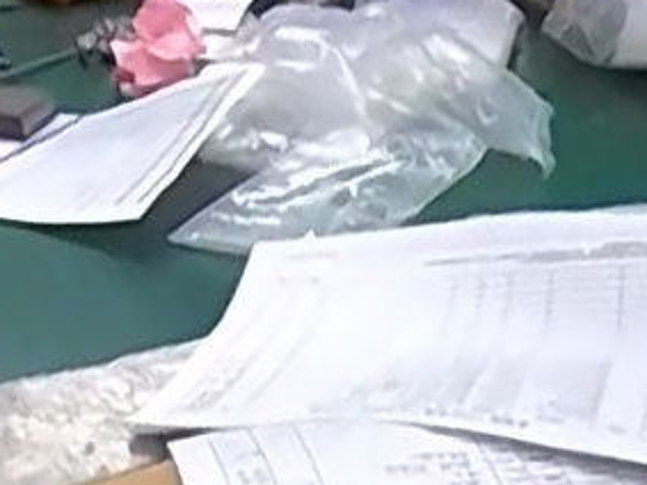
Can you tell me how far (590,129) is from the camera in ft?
4.10

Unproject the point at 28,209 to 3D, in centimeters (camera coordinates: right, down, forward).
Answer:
(-22.4, -2.5, 104.1)

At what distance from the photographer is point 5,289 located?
88.9 cm

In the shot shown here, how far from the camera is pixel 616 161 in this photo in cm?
120.7

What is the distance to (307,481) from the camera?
1.868ft

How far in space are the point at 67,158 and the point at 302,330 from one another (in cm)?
40.0

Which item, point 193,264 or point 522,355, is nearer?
point 522,355

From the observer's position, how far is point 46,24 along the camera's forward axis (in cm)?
138.0

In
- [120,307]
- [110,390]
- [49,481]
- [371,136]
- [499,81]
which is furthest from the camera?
[499,81]

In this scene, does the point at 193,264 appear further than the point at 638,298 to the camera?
Yes

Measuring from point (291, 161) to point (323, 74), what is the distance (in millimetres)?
75

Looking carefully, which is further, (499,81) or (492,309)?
(499,81)

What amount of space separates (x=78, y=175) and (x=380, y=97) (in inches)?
9.28

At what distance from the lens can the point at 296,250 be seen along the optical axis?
80.5cm

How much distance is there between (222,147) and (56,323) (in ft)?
0.81

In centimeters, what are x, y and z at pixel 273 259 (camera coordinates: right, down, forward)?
(-3.0, 1.0, 80.6)

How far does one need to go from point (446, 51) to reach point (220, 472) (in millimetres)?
581

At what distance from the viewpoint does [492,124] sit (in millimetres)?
1051

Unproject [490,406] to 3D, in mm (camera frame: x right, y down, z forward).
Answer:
(78, 76, 627)

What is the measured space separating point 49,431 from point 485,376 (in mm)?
219

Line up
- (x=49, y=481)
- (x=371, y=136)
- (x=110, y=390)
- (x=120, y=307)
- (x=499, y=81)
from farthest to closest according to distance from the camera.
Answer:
1. (x=499, y=81)
2. (x=371, y=136)
3. (x=120, y=307)
4. (x=110, y=390)
5. (x=49, y=481)

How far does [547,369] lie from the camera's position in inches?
25.98

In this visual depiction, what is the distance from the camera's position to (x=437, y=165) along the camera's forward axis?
0.97m
